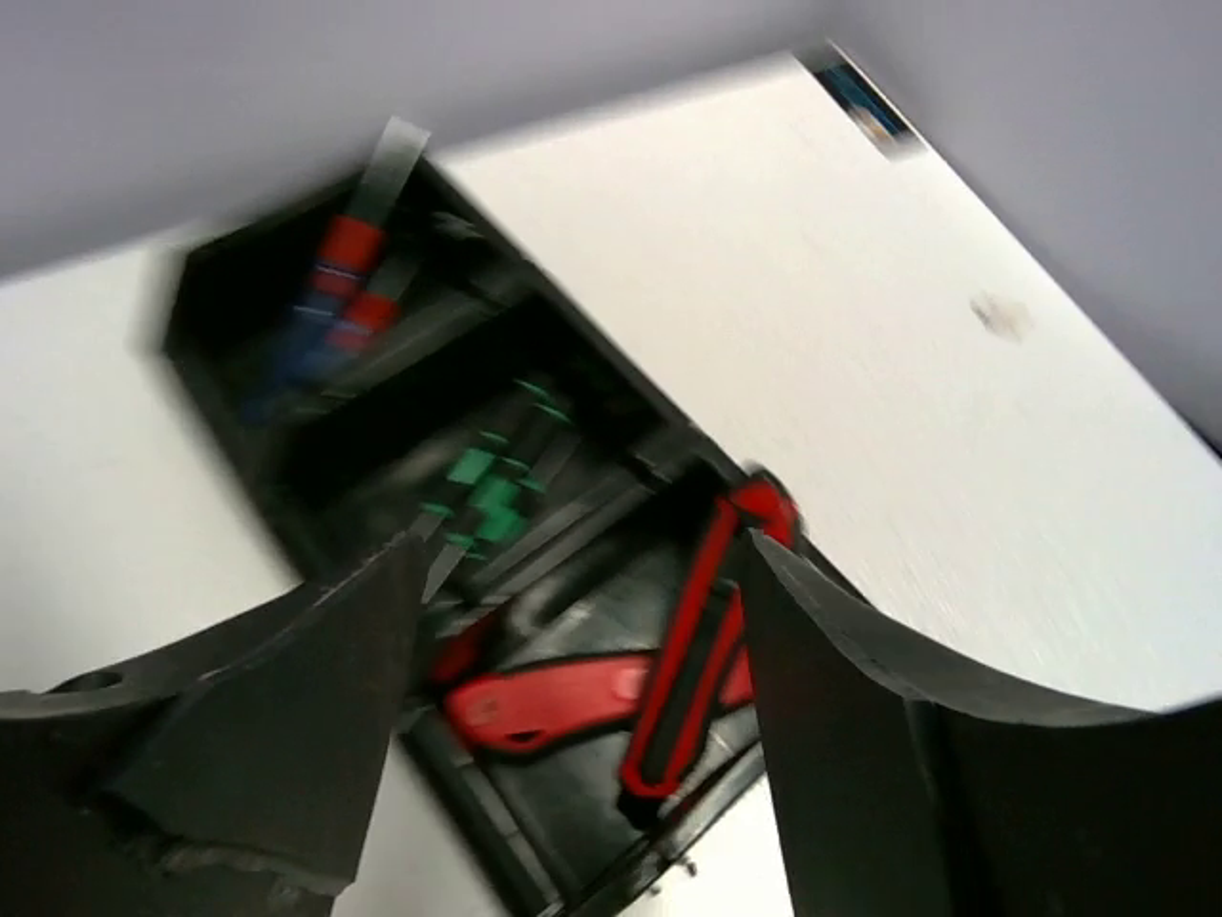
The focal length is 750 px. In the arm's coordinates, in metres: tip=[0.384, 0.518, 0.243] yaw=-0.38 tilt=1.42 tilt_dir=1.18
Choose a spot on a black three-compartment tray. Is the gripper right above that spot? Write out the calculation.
Black three-compartment tray: at (340, 467)
Where the gripper would land: (582, 748)
Offset right in the image ≈ -0.118 m
Offset up in the image ≈ 0.120 m
Image right, in the arm's axes = (cos(yaw), sin(yaw)) = (cos(-0.38), sin(-0.38)) = (0.929, -0.371)
Image up, in the arm's axes = (-sin(yaw), cos(yaw)) = (0.371, 0.929)
Move = offset right * image right + offset up * image up = -0.118 * (0.929, -0.371) + 0.120 * (0.371, 0.929) = (-0.065, 0.155) m
Goal = tip + move = (0.384, 0.518) + (-0.065, 0.155) = (0.319, 0.673) m
Distance to move = sqrt((-0.065)^2 + 0.155^2) = 0.168 m
Lined up (within 0.02 m)? 0.168 >= 0.02, so no
